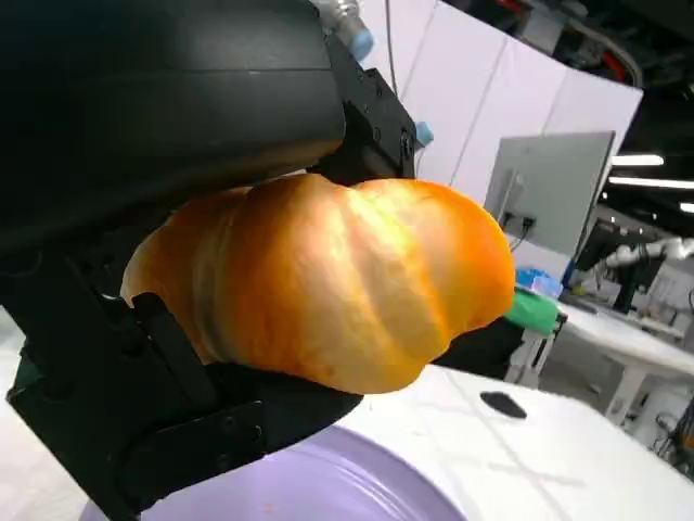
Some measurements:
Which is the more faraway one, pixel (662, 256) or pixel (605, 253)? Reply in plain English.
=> From the camera's viewpoint, the farther of pixel (662, 256) and pixel (605, 253) is pixel (605, 253).
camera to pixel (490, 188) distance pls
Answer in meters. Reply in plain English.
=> Pixel (490, 188) sits 1.57m from the camera.
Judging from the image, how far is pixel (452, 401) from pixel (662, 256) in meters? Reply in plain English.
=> The direct distance between pixel (452, 401) and pixel (662, 256) works out to 1.71m.
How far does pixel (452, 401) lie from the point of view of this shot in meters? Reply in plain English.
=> The distance from the camera to pixel (452, 401) is 0.47m.
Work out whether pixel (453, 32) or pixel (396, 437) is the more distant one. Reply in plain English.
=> Of pixel (453, 32) and pixel (396, 437), the one farther from the camera is pixel (453, 32).
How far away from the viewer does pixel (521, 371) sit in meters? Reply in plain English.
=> From the lens, pixel (521, 371) is about 0.85m away.
